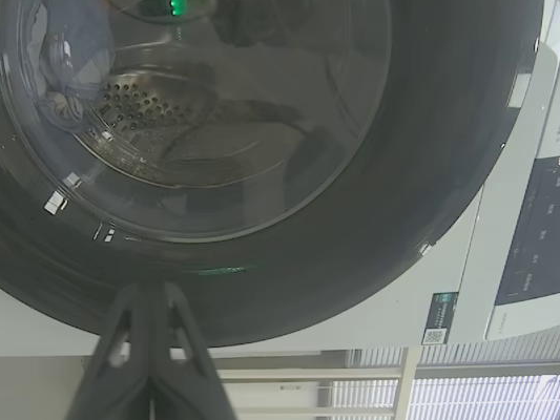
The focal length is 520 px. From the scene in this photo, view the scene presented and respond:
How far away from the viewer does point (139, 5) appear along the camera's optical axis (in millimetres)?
383

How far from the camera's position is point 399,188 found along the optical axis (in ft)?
1.434

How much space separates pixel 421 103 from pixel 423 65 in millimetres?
27

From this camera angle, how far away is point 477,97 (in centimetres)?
40.2

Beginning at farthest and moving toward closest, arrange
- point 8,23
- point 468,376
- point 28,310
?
point 468,376 → point 28,310 → point 8,23

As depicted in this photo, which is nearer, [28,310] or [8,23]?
[8,23]

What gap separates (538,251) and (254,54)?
1.086 feet

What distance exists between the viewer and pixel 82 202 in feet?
1.407

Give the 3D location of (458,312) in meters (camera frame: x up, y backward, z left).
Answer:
(-0.104, -0.549, -0.175)

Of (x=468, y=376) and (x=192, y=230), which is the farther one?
(x=468, y=376)

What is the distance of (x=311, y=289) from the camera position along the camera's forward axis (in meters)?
0.460

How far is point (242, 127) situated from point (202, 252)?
0.115 metres

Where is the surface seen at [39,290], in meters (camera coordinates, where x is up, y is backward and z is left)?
(-0.072, -0.424, 0.213)

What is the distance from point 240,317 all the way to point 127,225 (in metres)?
0.132

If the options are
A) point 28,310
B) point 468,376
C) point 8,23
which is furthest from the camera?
point 468,376

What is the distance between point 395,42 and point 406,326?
0.284m

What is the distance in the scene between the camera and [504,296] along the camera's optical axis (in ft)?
1.813

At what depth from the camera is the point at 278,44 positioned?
0.407 meters

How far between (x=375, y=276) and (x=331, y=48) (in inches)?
7.45

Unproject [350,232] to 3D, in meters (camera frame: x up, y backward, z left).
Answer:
(-0.020, -0.452, -0.058)

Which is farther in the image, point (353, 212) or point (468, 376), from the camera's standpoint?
point (468, 376)

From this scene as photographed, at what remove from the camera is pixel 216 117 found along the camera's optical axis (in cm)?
42.7

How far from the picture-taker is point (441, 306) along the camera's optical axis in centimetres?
54.2
